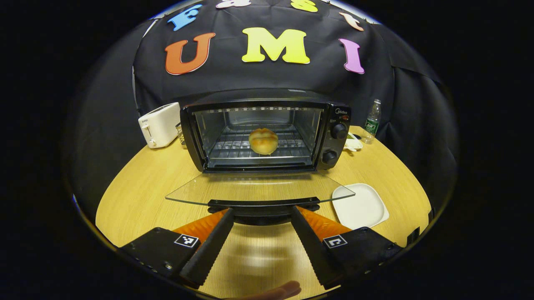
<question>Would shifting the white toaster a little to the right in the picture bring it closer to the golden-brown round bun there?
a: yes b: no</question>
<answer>a</answer>
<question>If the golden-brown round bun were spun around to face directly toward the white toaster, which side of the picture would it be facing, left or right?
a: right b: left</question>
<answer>b</answer>
